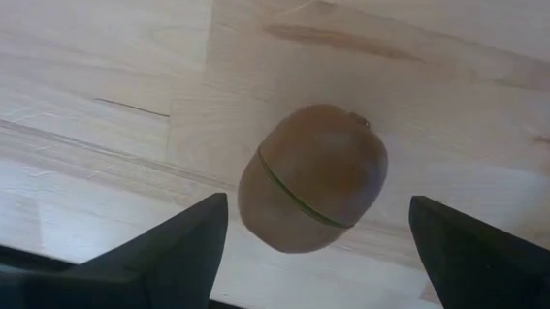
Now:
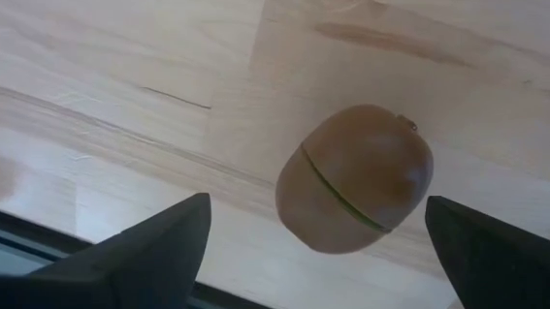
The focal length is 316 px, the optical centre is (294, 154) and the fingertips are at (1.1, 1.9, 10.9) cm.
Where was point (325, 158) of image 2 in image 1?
[280, 161]
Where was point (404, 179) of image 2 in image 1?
[359, 176]
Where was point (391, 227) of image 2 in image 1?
[351, 223]
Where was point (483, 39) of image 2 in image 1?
[429, 33]
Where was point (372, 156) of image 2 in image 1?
[325, 155]
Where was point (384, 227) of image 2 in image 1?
[344, 224]
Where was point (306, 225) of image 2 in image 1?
[268, 227]
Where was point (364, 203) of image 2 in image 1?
[321, 203]
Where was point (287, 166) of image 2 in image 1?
[246, 170]
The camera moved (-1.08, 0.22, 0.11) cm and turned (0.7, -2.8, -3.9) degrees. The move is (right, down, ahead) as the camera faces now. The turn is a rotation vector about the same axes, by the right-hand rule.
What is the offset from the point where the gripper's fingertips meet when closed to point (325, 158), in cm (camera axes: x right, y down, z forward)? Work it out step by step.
Same point in image 1: (280, 161)
Lens distortion: small
With the camera's turn undone = (280, 161) rotated by (-0.7, 2.8, 3.9) degrees = (295, 164)
Shift in x = 295 − 325 = -30 px
Pixels from centre = 295 − 294 = 1 px
Depth = (focal length × move right − pixels from centre × move ahead) / shift = (316 × (-1.08) − 1 × 0.11) / (-30) = (-341.28 − 0.11) / (-30) = -341.39 / (-30) = 11.4 cm
Right of the camera = (x − centre x) × depth / focal length = (325 − 294) × 11.4 / 316 = 1.1 cm
Down from the camera = (y − centre y) × depth / focal length = (158 − 154) × 11.4 / 316 = 0.1 cm
From the fingertips = (right, down, depth) − fingertips = (1.1, 0.1, 11.4) − (1.1, 1.9, 10.9) = (0.0, -1.8, 0.5) cm
Between the fingers? maybe
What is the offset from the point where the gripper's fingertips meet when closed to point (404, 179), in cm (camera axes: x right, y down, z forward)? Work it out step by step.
Same point in image 1: (359, 176)
Lens distortion: small
With the camera's turn undone = (359, 176) rotated by (-0.7, 2.8, 3.9) degrees = (374, 185)
Shift in x = 374 − 404 = -30 px
Pixels from centre = 374 − 294 = 80 px
Depth = (focal length × move right − pixels from centre × move ahead) / shift = (316 × (-1.08) − 80 × 0.11) / (-30) = (-341.28 − 8.8) / (-30) = -350.08 / (-30) = 11.7 cm
Right of the camera = (x − centre x) × depth / focal length = (404 − 294) × 11.7 / 316 = 4.1 cm
Down from the camera = (y − centre y) × depth / focal length = (179 − 154) × 11.7 / 316 = 0.9 cm
From the fingertips = (right, down, depth) − fingertips = (4.1, 0.9, 11.7) − (1.1, 1.9, 10.9) = (3.0, -1.0, 0.8) cm
Between the fingers? maybe
